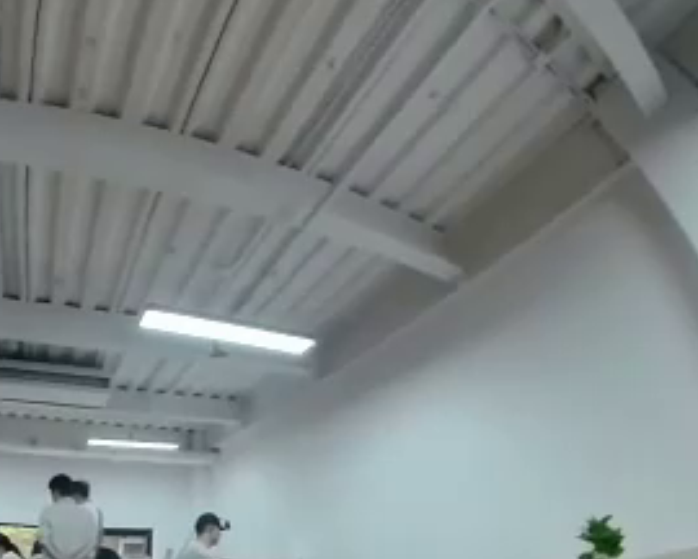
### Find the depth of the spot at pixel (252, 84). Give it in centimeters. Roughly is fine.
180

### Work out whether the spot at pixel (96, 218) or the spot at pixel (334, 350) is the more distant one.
spot at pixel (334, 350)

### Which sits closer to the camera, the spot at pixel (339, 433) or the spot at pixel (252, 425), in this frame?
spot at pixel (339, 433)

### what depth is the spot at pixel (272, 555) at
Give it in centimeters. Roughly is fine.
353

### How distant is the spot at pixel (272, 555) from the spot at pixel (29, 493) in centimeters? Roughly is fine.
315

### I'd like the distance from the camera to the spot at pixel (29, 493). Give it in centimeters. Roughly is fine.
311

